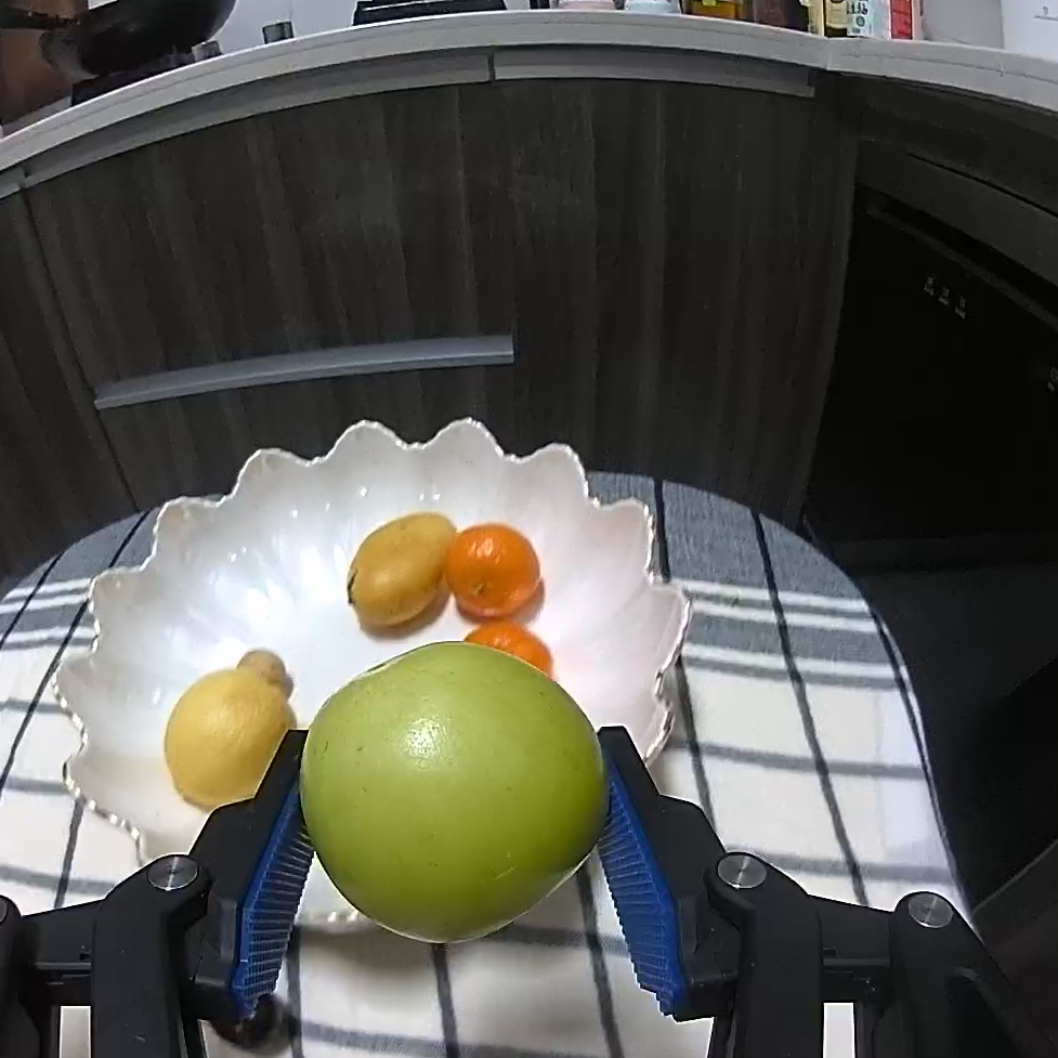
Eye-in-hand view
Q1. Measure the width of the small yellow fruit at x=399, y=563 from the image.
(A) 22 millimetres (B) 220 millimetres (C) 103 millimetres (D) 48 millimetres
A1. D

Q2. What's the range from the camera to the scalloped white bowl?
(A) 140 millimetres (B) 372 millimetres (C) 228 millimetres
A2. B

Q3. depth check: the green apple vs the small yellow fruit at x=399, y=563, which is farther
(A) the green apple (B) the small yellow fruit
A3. B

